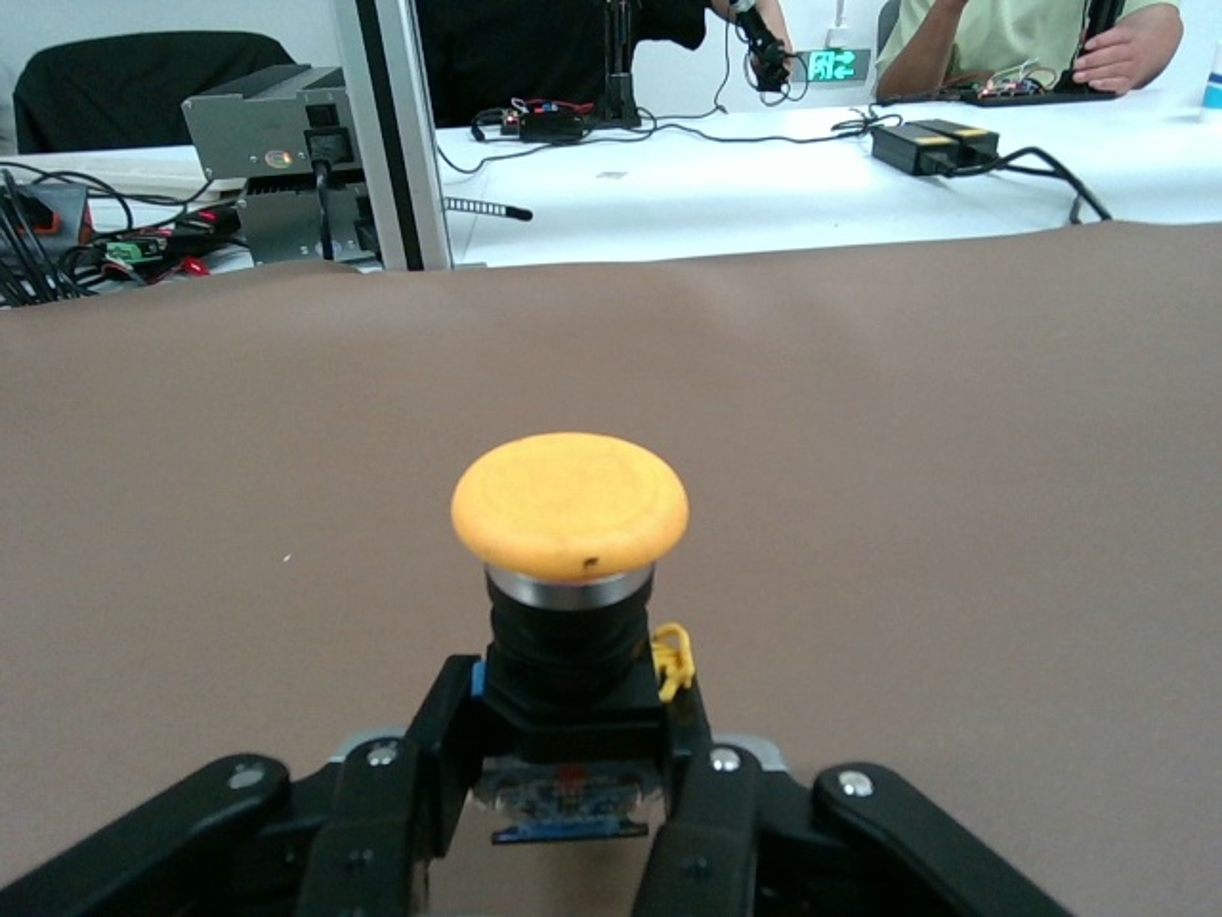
For a two-finger grasp, how wide is the thing at pixel (571, 554) in inches? Leave out the unit.
1.5
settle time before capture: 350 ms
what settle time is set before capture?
The settle time before capture is 350 ms.
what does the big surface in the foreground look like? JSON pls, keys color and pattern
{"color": "brown", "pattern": "plain"}
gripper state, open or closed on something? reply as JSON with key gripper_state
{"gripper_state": "closed on an object"}
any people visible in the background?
Yes, two, partly in view.
